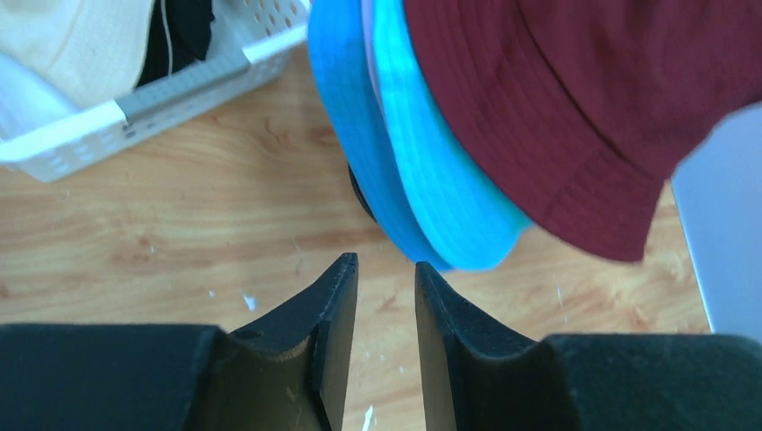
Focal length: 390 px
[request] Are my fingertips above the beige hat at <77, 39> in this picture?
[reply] No.
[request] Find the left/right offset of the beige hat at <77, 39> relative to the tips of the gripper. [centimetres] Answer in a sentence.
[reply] I need to move sideways to line up with the beige hat at <77, 39>, and the move is 19.4 cm left.
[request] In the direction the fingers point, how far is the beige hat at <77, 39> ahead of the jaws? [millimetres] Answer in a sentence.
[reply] Along where the gripper points, the separation between its tips and the beige hat at <77, 39> is 152 mm.
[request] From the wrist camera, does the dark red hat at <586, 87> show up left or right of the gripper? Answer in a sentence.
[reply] To line up with the dark red hat at <586, 87>, the gripper must shift right.
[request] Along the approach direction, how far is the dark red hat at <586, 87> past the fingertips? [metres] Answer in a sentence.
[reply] The forward distance from the fingertips along the tool axis to the dark red hat at <586, 87> is 0.070 m.
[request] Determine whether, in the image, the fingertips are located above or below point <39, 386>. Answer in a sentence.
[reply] The fingertips appear above point <39, 386> in the image.
